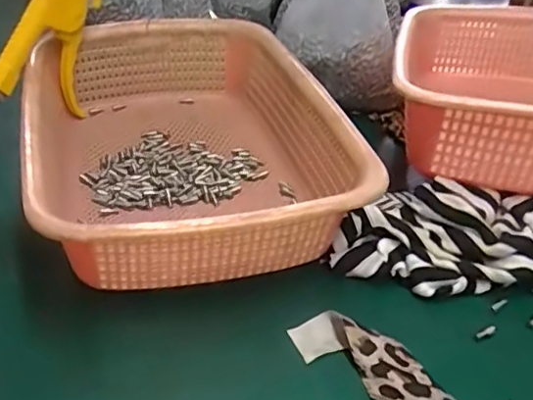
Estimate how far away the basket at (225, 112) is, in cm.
42.8
